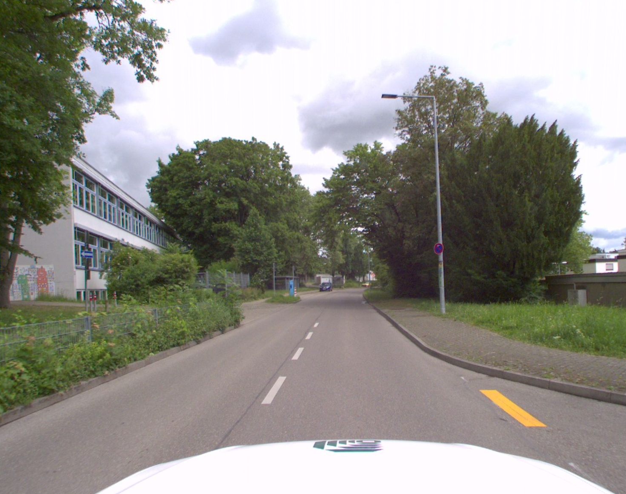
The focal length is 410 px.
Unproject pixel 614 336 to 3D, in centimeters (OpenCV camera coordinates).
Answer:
(570, 166, 731)

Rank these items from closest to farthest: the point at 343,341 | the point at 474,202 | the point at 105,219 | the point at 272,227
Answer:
the point at 343,341 → the point at 474,202 → the point at 105,219 → the point at 272,227

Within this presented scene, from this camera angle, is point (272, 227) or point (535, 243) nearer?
point (535, 243)

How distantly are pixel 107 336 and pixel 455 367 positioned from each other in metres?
6.06

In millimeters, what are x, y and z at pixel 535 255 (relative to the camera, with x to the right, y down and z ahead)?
(8966, 331, 16041)

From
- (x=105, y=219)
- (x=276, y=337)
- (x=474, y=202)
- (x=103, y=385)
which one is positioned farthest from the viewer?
(x=105, y=219)

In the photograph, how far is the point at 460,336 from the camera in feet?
31.7

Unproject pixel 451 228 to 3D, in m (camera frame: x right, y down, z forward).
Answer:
(6.49, -0.86, 18.99)

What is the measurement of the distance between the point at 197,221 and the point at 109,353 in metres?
47.2

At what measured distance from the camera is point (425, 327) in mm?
11902

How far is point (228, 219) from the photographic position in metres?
53.6

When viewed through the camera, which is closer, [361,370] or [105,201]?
[361,370]

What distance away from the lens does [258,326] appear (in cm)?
1494

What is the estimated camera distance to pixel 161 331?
28.9 feet

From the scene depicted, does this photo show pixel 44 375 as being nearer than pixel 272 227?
Yes

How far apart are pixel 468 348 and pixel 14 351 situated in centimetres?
758

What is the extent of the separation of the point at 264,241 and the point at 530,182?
89.2ft

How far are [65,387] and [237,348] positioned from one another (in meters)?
4.37

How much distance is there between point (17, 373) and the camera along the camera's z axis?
5.09 m

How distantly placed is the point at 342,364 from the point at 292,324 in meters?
8.03

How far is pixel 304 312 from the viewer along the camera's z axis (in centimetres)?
2169

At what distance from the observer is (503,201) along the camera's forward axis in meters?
16.5

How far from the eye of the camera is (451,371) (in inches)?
272
